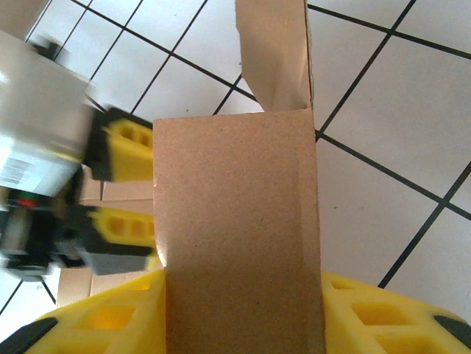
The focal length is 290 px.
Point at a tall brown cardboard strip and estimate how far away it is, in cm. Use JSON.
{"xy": [236, 184], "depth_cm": 8.4}
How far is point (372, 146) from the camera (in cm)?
22.1
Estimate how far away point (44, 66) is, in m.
0.110
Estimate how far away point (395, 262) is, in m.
0.199
